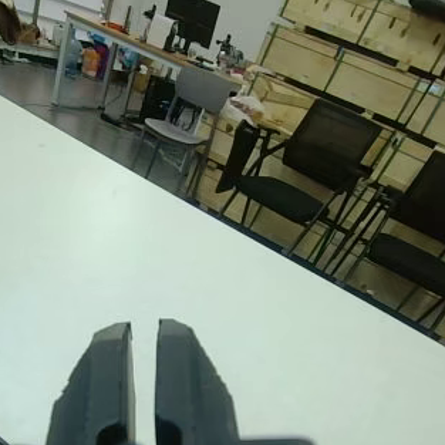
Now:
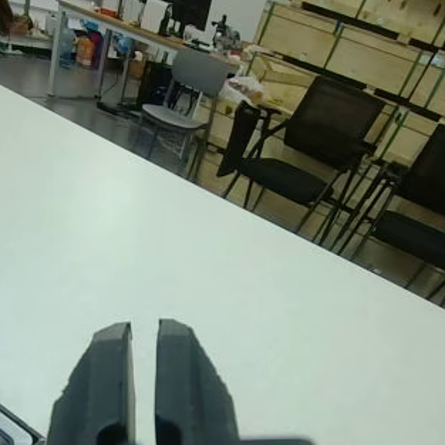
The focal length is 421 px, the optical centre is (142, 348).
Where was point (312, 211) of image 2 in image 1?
[307, 230]
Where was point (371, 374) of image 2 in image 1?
[354, 402]
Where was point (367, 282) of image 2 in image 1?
[355, 309]
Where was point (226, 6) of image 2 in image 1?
[231, 26]
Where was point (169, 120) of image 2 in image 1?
[171, 135]
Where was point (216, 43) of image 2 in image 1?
[220, 61]
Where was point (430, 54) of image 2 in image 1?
[427, 82]
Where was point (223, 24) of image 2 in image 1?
[227, 44]
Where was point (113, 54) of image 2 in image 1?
[118, 67]
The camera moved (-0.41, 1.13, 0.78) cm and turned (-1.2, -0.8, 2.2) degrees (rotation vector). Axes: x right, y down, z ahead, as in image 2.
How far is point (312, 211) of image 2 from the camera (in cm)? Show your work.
Match in image 1: (307, 230)
Lens distortion: small
Without the rotation = (307, 230) rotated by (1.2, 0.8, -2.2) degrees = (310, 213)
Disparity in x = 310 - 312 = -2 px, too small to triangulate
Depth by eye ≈ 248.6 cm
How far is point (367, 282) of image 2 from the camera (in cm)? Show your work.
Match in image 1: (355, 309)
Lens distortion: small
Without the rotation = (355, 309) rotated by (1.2, 0.8, -2.2) degrees = (361, 291)
Disparity in y = 291 - 282 = 9 px, too small to triangulate
Depth by eye ≈ 55.7 cm
